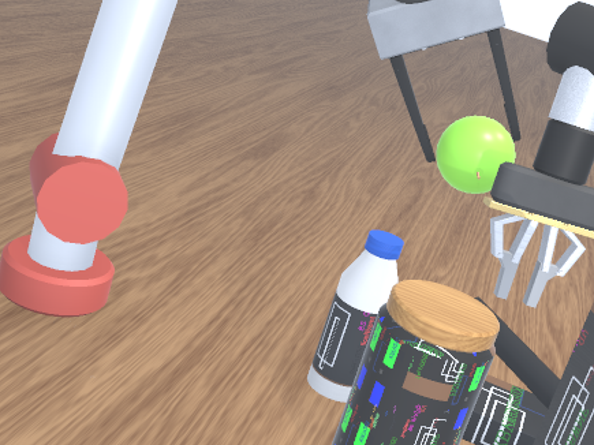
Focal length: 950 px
Measured from the camera, the box at pixel (505, 419) sits behind the jar at pixel (411, 400) by 0.165 m.
Measured point to point, the spot at (445, 341) and the spot at (123, 49) are 0.337 m apart.
The bottle at pixel (354, 316) sits 0.780 m from the camera.
Seen from the camera, the spot at (428, 344) lies at a depth of 0.624 m.
From where the picture was taken, the spot at (123, 49) is about 0.744 m away.
The picture puts the spot at (40, 321) at a depth of 0.788 m.
Relative to the camera, the spot at (135, 201) is deeper than the spot at (108, 168) by 0.330 m.
